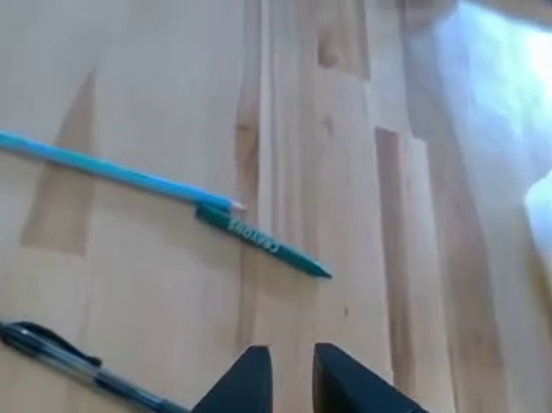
Is the straight-line separation between the black pen at <83, 367> and the gripper's fingertips at most 10 inches? Return JSON.
Answer: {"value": true}
Would moving the gripper left take it toward the teal pencil at <106, 167>? Return JSON.
Answer: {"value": true}
which vertical way in the frame should the gripper move to line up with the teal pencil at <106, 167>? Return JSON.
Answer: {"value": "up"}
